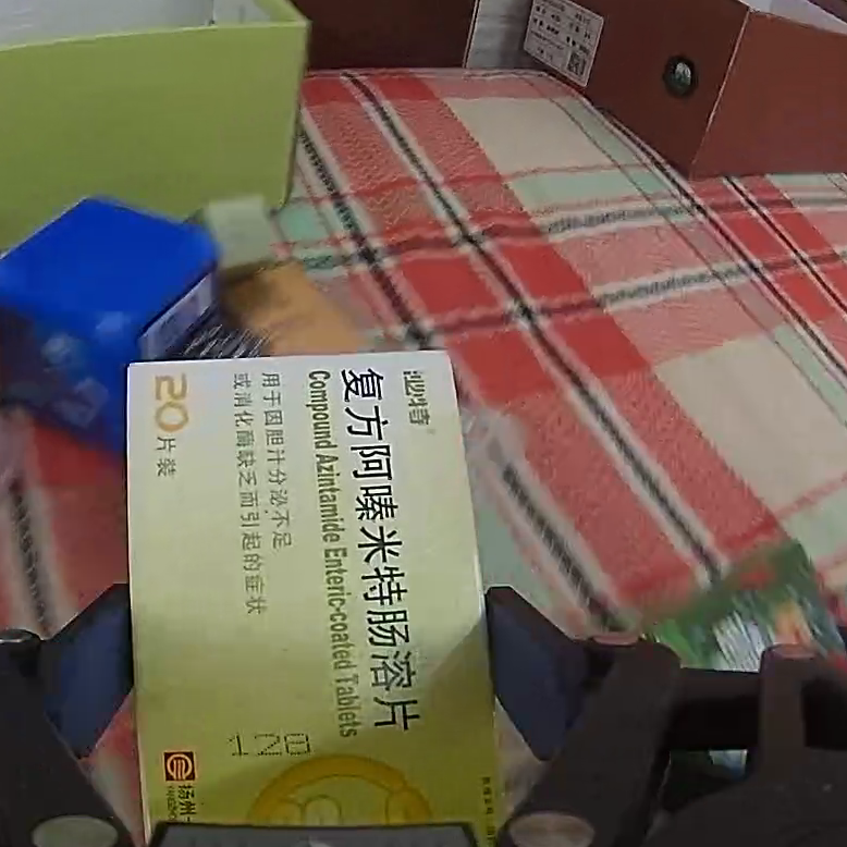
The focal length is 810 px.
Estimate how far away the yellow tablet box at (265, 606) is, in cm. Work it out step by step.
Real size ≈ 6.0 cm
Opposite edges: (132, 613), (483, 595)
Apparent size = √((483 − 132)² + (613 − 595)²) = 351 px
Depth = focal length × real size ÷ apparent size = 810 × 6.0 ÷ 351 = 13.8 cm
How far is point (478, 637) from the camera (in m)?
0.131
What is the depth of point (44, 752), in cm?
7.2
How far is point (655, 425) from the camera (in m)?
0.290
